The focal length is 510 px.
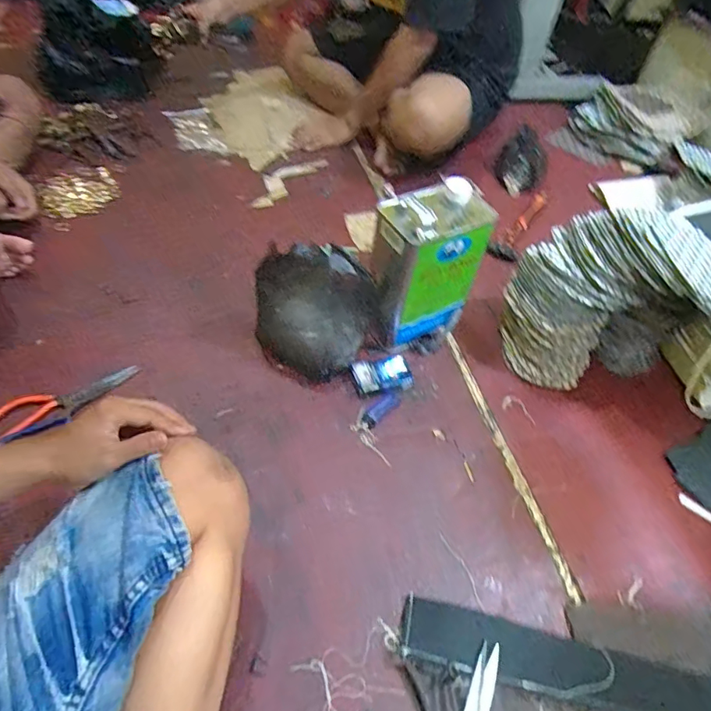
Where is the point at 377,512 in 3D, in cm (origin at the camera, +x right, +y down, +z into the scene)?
(3.2, 22.4, 73.1)

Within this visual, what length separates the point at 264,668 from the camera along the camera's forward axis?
0.60 m

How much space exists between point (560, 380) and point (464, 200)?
0.36 meters

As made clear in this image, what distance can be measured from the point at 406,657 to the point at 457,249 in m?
0.57

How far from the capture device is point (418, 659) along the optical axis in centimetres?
60.4

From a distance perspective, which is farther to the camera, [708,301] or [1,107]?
[1,107]

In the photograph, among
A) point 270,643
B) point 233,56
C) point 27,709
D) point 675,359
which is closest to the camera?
point 27,709

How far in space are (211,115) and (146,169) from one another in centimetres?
37.3

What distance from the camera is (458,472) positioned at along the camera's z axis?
78.0 cm

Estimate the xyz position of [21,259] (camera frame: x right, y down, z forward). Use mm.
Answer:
(-663, -191, 1016)

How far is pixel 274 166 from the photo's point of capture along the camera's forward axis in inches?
56.83

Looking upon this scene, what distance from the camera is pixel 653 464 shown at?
832mm

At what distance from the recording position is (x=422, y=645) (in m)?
0.61

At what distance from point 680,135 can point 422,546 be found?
1517mm

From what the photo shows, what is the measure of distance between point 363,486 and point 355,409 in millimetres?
137

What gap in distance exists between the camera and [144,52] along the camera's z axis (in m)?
1.73

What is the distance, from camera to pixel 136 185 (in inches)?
52.64

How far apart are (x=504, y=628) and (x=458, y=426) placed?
30.2cm

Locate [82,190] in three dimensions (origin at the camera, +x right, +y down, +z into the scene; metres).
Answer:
(-0.672, -0.405, 1.259)

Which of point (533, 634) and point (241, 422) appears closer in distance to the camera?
point (533, 634)

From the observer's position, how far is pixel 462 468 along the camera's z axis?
78.6cm

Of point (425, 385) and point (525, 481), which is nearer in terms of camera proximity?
point (525, 481)

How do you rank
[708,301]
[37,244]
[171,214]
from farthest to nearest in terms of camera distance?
1. [171,214]
2. [37,244]
3. [708,301]
